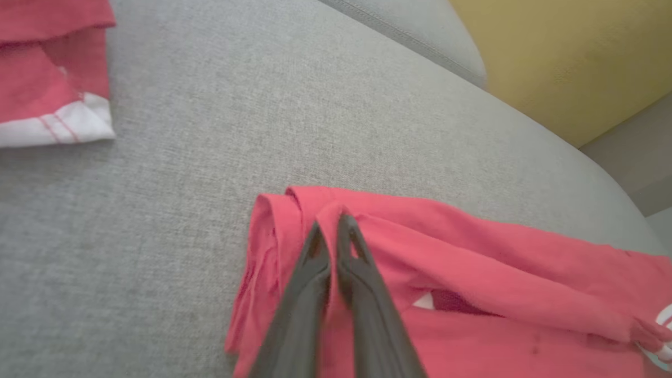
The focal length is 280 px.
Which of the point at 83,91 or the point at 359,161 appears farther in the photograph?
the point at 359,161

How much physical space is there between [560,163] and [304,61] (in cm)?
35.3

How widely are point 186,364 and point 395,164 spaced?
6.00 inches

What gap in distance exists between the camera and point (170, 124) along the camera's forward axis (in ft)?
0.417

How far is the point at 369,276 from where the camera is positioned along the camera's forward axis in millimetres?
72

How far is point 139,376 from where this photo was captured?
8.1 cm

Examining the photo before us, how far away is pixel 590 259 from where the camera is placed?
21.1 cm

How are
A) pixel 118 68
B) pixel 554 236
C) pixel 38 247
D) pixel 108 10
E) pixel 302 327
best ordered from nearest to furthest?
pixel 302 327 < pixel 38 247 < pixel 108 10 < pixel 118 68 < pixel 554 236

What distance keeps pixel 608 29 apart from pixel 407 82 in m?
0.526

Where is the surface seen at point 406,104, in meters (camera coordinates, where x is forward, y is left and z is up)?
(0.237, -0.060, 0.072)

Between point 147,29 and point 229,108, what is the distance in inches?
2.72

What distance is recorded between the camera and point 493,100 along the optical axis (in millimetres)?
377

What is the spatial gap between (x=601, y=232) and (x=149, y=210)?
41.9 centimetres

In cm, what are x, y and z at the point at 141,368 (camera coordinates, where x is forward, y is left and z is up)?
(8.2, 6.2, -5.8)

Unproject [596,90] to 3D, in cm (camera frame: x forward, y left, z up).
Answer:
(56.3, -54.4, 20.7)

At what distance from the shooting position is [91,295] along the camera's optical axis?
0.278ft

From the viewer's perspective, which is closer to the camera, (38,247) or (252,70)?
(38,247)

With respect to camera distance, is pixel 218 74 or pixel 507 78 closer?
pixel 218 74

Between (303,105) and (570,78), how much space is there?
649 mm

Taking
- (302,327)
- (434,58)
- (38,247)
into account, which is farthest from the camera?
(434,58)

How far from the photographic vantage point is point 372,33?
31.3cm

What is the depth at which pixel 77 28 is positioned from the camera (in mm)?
101

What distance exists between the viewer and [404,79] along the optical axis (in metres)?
0.264
